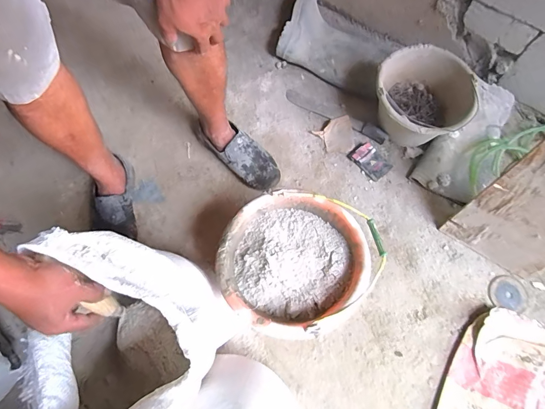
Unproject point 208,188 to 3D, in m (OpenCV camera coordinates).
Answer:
(-0.168, -0.042, 0.926)

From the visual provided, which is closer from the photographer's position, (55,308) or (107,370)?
(55,308)

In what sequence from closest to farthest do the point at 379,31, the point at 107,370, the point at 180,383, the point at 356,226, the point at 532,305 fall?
the point at 180,383 → the point at 107,370 → the point at 356,226 → the point at 532,305 → the point at 379,31

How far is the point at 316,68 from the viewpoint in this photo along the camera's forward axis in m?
1.04

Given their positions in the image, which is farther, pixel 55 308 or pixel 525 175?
pixel 525 175

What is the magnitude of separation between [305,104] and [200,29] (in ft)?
1.78

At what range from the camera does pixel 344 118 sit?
0.99 m

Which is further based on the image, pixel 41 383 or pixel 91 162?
pixel 91 162

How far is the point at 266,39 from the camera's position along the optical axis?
43.72 inches

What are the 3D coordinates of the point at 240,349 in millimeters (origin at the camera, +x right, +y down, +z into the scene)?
(-71, 324, 783)

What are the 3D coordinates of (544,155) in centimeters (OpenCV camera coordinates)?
(47.5, -8.5, 61.0)

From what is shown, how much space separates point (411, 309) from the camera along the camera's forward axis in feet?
2.67

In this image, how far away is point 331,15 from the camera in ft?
3.76

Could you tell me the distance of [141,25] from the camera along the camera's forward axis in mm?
1127

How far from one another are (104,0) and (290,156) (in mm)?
813

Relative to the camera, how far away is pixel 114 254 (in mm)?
454

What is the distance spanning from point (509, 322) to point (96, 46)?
4.366ft

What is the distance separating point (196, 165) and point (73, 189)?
1.070 ft

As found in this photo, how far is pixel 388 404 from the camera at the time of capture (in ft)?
2.43

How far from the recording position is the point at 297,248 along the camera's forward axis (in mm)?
713

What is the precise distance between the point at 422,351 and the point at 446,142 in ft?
1.76

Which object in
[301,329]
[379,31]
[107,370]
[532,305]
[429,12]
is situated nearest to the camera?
[107,370]

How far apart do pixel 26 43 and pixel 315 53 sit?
29.78 inches
